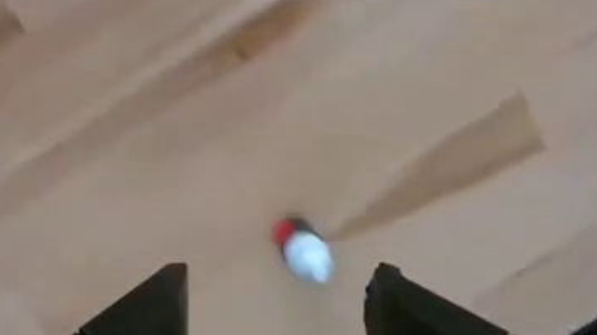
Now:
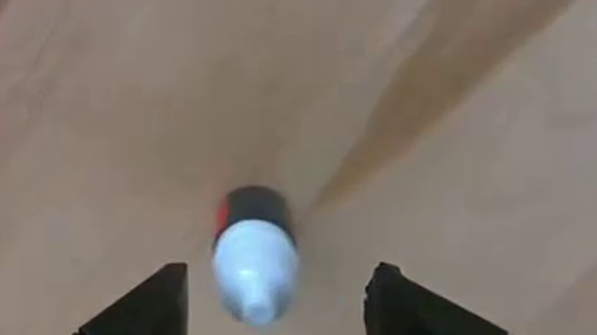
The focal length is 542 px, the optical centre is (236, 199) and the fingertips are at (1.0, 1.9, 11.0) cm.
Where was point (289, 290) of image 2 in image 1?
[325, 281]
